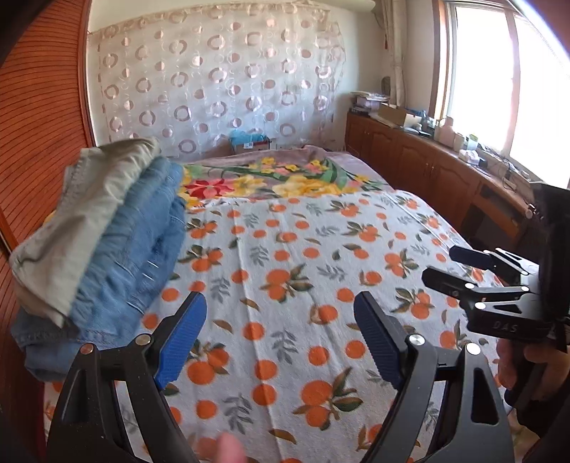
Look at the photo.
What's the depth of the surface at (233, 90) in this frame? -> Maybe 155.3 cm.
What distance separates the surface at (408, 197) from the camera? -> 42.4 cm or so.
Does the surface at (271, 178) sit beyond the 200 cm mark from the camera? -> No.
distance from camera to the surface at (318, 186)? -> Somewhere near 101.7 cm.
